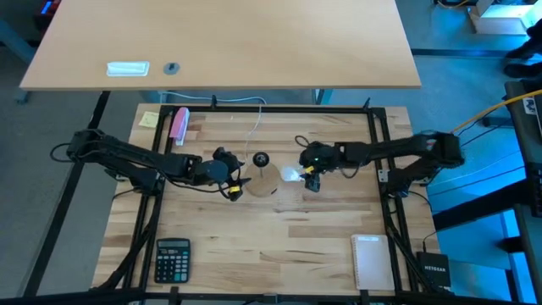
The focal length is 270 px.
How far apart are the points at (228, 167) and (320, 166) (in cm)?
31.1
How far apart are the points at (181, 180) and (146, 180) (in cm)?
22.1
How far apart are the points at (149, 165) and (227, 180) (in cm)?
23.6
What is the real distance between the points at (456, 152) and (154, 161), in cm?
78.8
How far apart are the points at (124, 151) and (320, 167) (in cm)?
59.2
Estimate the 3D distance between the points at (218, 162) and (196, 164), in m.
0.069
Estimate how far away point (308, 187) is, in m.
0.926
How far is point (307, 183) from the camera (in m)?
0.928
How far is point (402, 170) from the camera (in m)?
0.891
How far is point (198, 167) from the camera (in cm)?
74.9
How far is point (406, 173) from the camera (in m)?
0.859
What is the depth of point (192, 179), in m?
0.748
